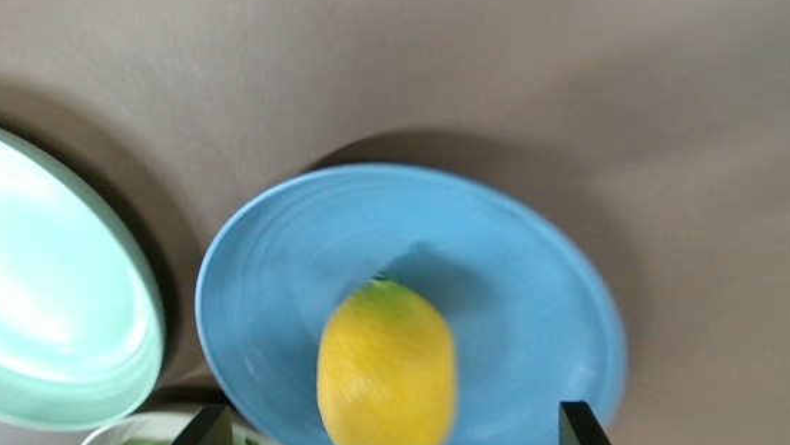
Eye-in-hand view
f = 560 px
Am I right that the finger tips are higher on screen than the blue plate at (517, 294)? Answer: no
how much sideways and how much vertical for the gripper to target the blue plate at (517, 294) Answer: 2.0 in to the right, 0.4 in up
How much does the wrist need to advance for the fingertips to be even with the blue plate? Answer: 3.8 in
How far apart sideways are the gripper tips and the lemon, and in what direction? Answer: 0.4 in to the left
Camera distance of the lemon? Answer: 9.2 in
